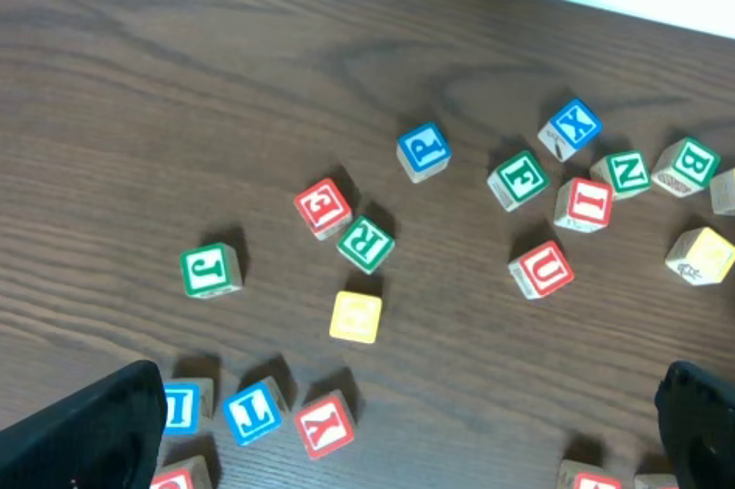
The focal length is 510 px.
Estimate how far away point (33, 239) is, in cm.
36.2
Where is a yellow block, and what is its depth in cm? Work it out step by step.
Pixel: (358, 306)
Opposite edges: (351, 340), (360, 293)
Apparent size = sqrt((360 - 351)**2 + (340 - 293)**2) = 48 px
Actual size ~ 3.2 cm
Depth = focal length * actual size / apparent size = 510 * 3.2 / 48 = 34.0 cm
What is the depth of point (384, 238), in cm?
34.5
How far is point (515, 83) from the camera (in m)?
0.41
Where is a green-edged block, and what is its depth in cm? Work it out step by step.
Pixel: (367, 242)
Opposite edges: (347, 229), (383, 259)
Apparent size = sqrt((383 - 347)**2 + (259 - 229)**2) = 47 px
Actual size ~ 3.2 cm
Depth = focal length * actual size / apparent size = 510 * 3.2 / 47 = 34.7 cm
